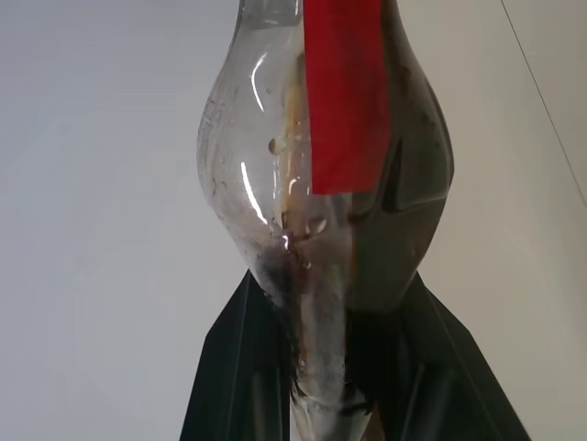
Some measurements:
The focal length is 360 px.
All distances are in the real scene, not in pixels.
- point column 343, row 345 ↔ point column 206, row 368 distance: 0.024 m.
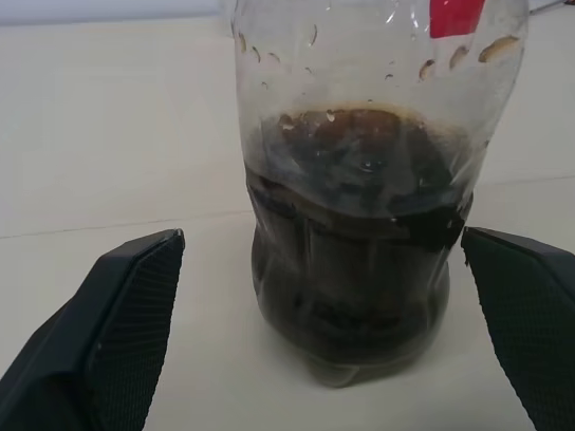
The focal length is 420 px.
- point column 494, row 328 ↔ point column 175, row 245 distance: 0.072 m.
